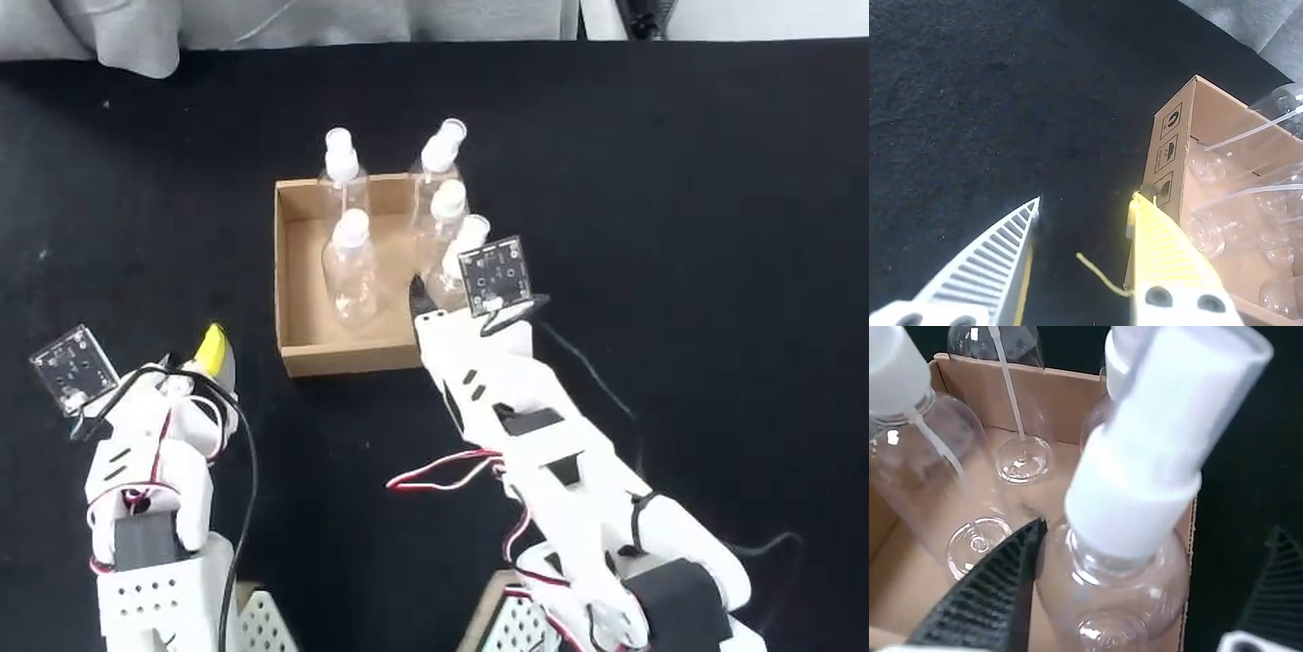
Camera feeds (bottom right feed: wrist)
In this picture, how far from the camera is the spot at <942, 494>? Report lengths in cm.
12.7 centimetres
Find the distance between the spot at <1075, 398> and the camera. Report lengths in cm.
20.5 centimetres
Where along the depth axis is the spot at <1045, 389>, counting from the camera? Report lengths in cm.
20.4 centimetres
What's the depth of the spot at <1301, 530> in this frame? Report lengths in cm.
19.9 centimetres
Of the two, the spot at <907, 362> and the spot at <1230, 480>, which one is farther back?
the spot at <1230, 480>
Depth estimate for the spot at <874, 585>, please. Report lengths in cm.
19.1 centimetres
